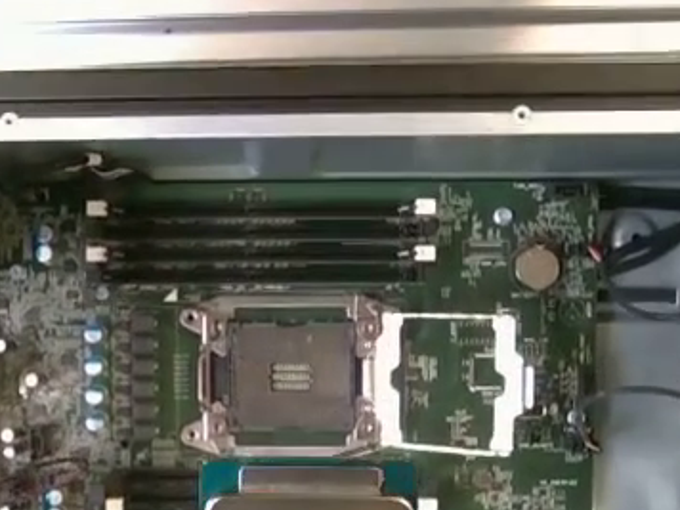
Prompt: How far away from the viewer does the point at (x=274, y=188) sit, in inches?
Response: About 14.0 inches

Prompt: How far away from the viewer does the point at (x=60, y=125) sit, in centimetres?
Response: About 20.0 centimetres

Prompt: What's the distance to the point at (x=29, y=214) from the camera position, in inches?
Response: About 13.6 inches

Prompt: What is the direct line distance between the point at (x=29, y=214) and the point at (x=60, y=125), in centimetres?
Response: About 16.3 centimetres

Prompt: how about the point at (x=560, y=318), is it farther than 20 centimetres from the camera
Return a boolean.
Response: True

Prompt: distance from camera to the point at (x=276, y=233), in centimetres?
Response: About 35.4 centimetres

